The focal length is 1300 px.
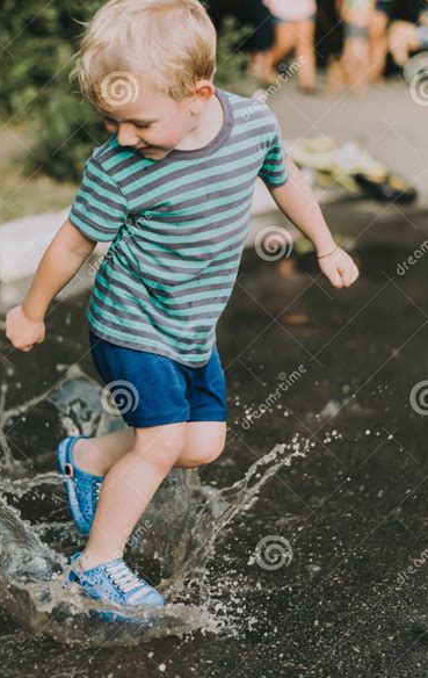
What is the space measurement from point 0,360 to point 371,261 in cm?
301

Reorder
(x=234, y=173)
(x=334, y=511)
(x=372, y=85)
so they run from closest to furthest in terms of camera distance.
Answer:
(x=234, y=173) → (x=334, y=511) → (x=372, y=85)

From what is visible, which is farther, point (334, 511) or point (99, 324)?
point (334, 511)

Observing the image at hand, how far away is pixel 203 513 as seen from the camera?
4233 millimetres

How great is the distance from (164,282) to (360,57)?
12.9 metres

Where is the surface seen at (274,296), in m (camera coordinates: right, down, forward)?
(0.34, -0.24, 7.30)

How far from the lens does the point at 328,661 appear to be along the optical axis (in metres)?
3.49

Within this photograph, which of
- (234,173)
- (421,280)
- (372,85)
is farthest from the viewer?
(372,85)

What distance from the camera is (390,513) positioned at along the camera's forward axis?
4480mm

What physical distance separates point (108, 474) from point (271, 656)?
0.71 metres

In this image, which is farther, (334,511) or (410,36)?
(410,36)

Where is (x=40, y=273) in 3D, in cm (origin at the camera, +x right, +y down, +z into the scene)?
(-48, -18, 359)

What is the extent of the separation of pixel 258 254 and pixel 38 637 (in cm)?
511

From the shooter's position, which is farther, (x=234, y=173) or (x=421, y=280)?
(x=421, y=280)

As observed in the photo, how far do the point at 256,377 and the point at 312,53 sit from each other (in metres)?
10.7

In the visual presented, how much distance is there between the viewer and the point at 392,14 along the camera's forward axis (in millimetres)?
19139

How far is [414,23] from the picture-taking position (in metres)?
18.5

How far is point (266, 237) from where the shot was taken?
8.94 meters

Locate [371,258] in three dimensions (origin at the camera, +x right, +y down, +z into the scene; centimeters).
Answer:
(100, -51, 830)

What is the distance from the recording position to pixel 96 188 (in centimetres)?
343

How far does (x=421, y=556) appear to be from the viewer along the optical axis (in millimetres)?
4157

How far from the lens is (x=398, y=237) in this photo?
895 centimetres

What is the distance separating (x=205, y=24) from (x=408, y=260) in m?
5.00
